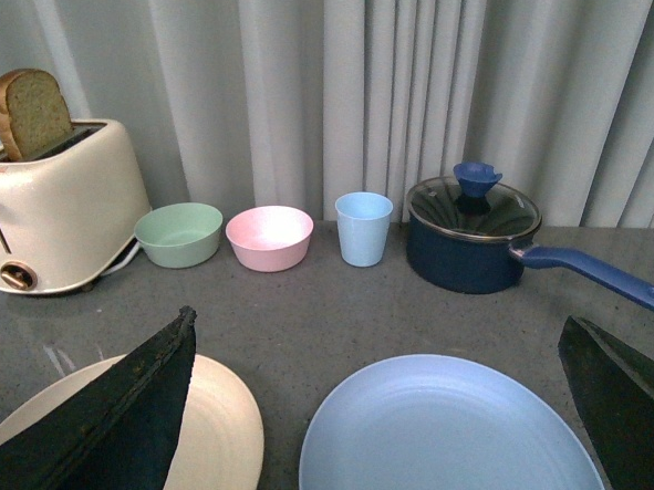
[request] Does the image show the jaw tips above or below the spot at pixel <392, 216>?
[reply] Below
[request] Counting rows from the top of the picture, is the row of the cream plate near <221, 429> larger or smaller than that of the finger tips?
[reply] Larger
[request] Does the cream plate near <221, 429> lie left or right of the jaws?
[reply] Left
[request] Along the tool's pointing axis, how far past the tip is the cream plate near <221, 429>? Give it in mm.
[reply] 156 millimetres
